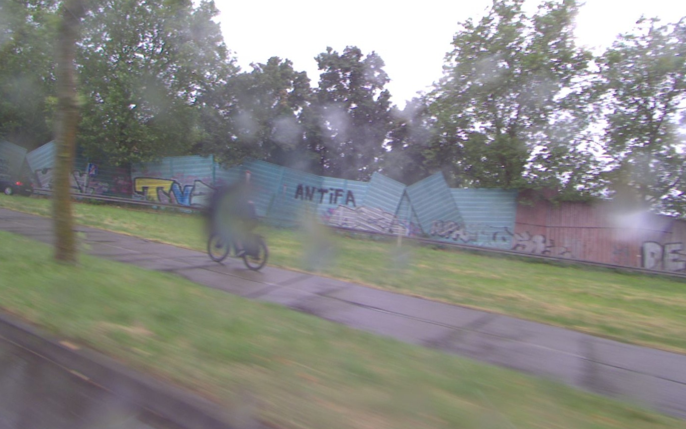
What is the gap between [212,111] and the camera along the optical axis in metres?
46.0

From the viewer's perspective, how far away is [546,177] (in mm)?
33031

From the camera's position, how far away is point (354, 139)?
40404mm

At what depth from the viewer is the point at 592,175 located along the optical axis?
38.1m

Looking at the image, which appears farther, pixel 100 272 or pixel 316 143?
pixel 316 143

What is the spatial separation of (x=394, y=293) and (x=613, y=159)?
33348mm

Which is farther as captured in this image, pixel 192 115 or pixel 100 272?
pixel 192 115

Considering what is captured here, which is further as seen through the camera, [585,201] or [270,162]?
[270,162]

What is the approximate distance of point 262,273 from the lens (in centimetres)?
1106

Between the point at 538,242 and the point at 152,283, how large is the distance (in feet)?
106

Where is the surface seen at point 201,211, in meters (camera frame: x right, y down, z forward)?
(-10.66, -0.16, 37.96)

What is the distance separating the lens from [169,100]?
40328mm

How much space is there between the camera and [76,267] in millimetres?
7600

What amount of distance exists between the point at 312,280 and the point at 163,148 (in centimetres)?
3104

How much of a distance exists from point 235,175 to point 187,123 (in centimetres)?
654

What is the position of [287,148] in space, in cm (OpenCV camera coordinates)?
(-415, -479, 3797)

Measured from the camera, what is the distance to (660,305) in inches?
549

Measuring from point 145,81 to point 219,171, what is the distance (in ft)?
25.6

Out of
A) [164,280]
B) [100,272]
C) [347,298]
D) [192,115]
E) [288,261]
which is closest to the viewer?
[100,272]

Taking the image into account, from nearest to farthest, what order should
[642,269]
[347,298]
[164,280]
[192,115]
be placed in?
[164,280], [347,298], [642,269], [192,115]

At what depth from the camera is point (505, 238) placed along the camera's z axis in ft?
116

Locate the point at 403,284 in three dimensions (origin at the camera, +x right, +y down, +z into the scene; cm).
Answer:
(143, 158, 1152)

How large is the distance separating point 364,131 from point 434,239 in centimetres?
1085
